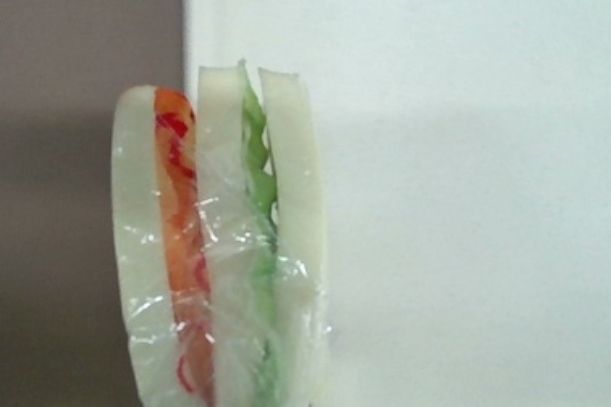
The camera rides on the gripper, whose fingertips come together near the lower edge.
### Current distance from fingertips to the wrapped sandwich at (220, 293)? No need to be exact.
It measures 2 inches.

